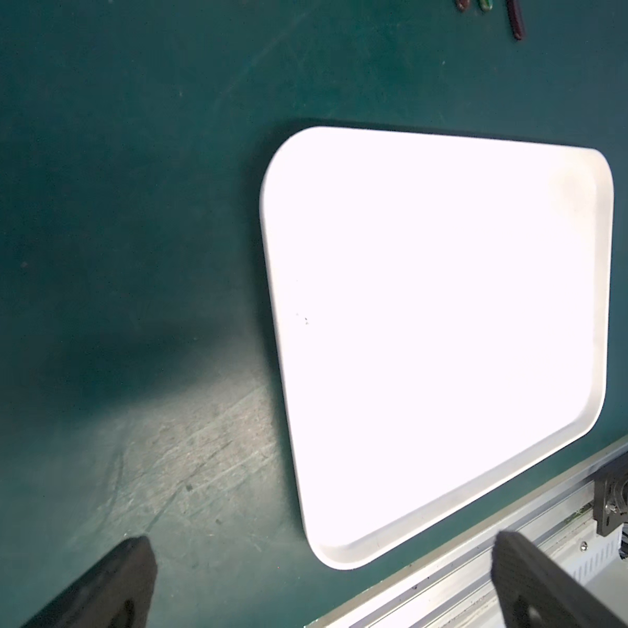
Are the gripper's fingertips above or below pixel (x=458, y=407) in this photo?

Below

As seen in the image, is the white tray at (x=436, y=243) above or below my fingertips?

Above

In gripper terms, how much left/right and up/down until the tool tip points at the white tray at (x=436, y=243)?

Right: 2.8 inches, then up: 1.4 inches

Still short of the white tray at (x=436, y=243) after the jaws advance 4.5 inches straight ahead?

Yes

